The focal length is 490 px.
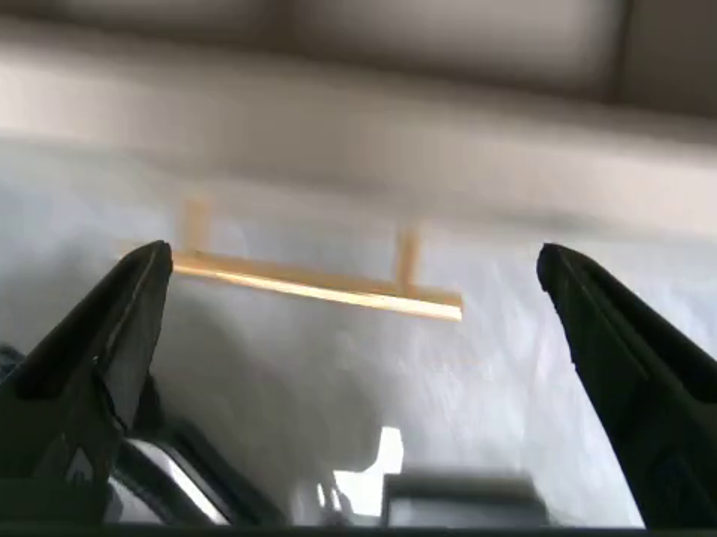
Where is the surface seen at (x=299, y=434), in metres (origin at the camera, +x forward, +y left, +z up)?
(0.291, 0.036, -0.100)

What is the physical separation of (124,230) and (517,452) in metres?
0.263

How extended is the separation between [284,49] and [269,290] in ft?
0.483

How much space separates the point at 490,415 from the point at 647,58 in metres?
0.211

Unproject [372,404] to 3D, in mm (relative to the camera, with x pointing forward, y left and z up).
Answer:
(291, -8, -81)

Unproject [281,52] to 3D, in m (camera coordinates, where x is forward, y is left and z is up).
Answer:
(0.292, 0.047, 0.131)

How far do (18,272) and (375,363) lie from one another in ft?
0.704

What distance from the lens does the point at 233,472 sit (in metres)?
0.289

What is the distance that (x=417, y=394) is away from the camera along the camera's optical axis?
290 mm

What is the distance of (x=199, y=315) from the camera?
0.283 metres

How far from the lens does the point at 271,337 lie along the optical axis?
0.287 metres

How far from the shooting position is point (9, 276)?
267mm

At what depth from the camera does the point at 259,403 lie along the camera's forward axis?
0.290 metres

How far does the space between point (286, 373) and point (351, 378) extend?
0.039 meters

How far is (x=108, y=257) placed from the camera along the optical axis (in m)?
0.273

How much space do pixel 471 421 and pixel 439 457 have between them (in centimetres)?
2.8

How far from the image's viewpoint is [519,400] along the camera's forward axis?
29.0cm

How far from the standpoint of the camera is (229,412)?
0.289 metres
